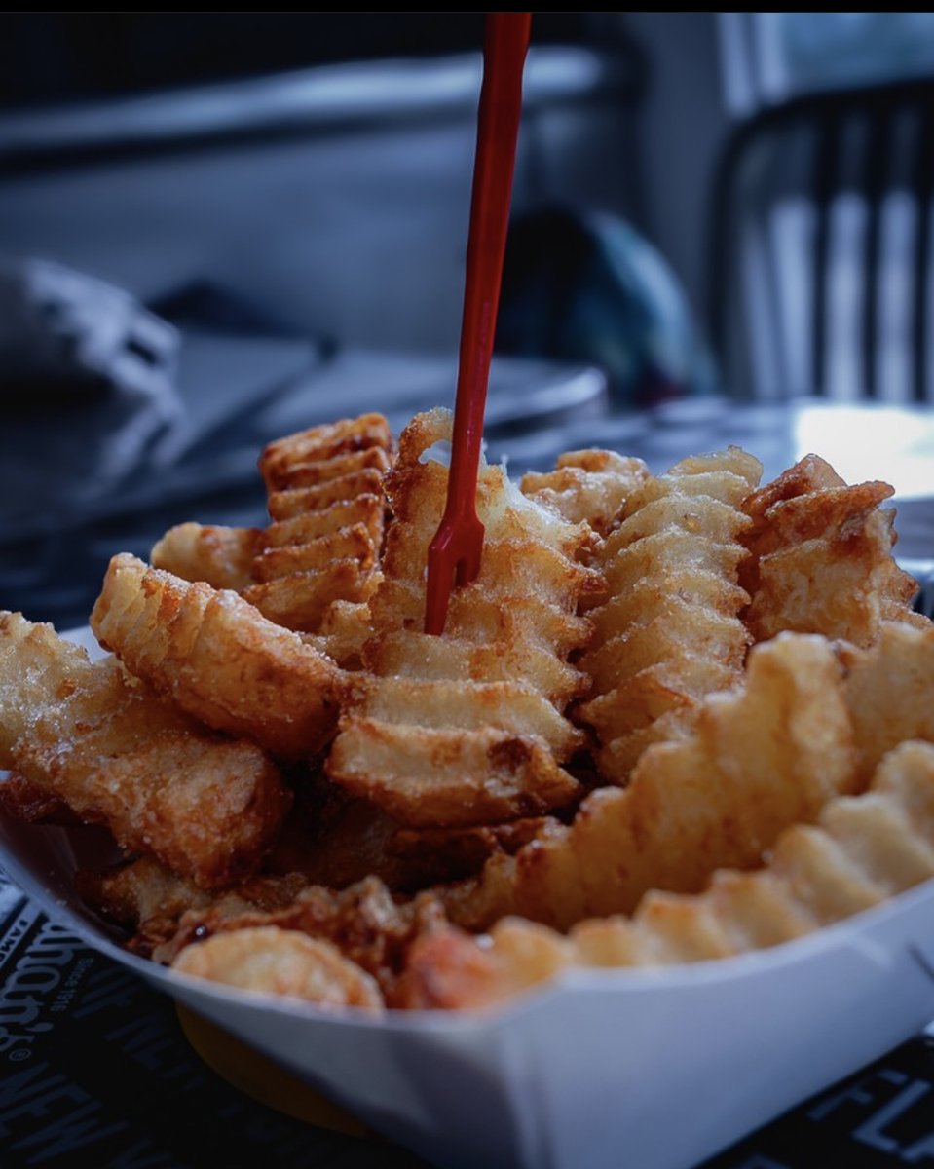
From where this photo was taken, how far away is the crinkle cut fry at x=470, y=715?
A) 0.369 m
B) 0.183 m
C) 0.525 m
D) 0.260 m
D)
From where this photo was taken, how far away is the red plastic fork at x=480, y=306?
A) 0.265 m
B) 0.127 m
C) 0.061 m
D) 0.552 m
A)
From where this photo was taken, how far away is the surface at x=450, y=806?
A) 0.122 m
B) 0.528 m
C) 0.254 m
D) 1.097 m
C)
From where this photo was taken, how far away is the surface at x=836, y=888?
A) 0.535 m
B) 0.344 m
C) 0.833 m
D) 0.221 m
D)
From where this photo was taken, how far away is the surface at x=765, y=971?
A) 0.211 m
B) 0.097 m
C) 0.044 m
A)
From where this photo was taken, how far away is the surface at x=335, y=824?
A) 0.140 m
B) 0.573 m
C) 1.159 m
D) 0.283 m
D)
